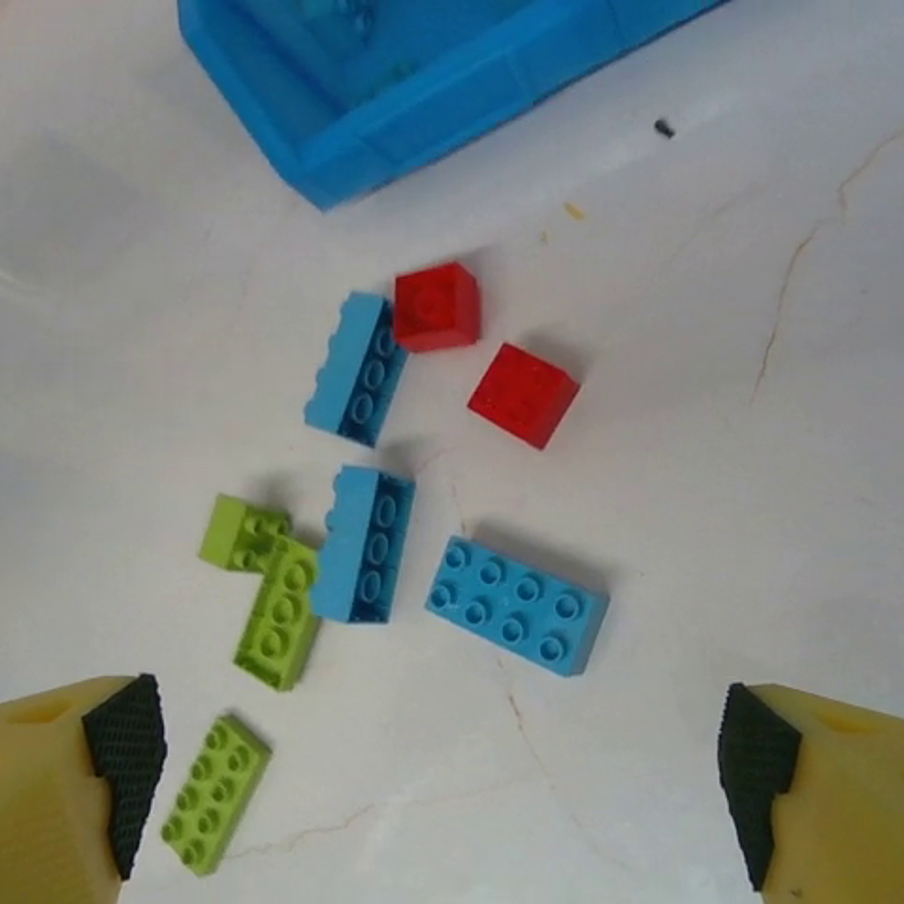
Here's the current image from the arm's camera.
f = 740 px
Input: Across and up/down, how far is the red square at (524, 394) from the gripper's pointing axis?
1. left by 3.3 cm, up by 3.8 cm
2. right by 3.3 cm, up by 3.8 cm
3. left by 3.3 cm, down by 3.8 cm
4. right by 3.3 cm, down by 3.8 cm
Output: 4
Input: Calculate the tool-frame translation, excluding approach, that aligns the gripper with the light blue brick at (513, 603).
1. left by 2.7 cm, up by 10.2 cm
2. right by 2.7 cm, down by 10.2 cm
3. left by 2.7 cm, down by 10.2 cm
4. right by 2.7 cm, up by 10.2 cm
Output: 2
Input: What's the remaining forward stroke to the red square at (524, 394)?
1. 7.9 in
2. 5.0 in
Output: 1
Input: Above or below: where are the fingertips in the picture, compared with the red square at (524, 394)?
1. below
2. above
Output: 1
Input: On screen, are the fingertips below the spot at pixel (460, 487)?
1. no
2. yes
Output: 2
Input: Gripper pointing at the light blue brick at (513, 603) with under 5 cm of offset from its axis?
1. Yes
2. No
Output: 2
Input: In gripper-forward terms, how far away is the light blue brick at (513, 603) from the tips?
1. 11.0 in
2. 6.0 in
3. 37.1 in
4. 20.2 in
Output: 2
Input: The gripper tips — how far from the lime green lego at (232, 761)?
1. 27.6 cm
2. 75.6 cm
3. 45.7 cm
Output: 1
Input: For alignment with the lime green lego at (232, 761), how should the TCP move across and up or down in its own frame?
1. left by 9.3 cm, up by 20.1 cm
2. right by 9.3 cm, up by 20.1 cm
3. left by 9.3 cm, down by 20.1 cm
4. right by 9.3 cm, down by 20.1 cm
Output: 3
